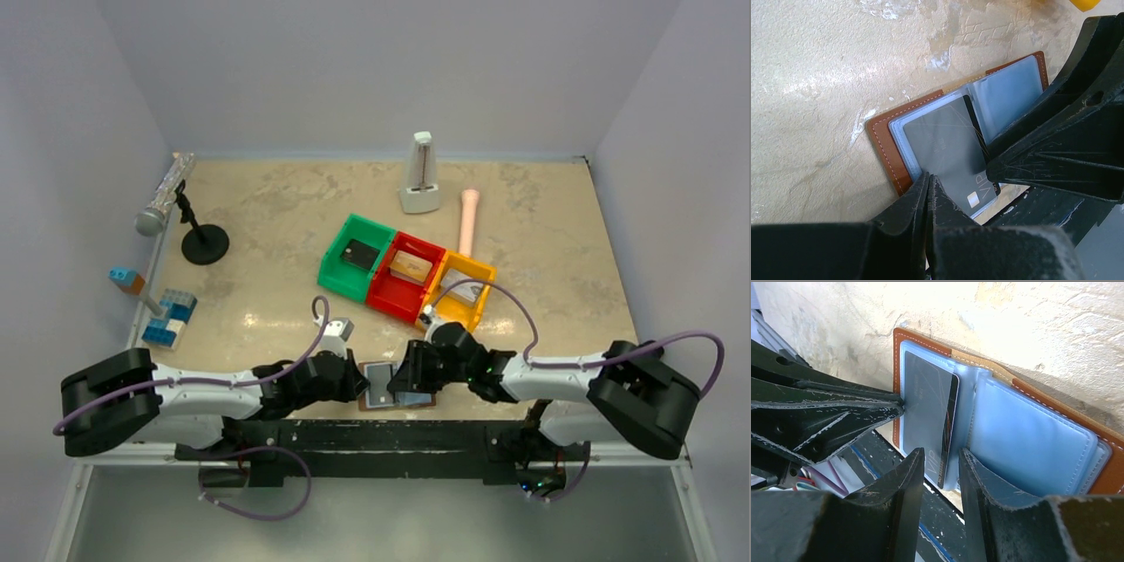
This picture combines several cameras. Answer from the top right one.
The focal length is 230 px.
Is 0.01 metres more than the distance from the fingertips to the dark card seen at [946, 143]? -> no
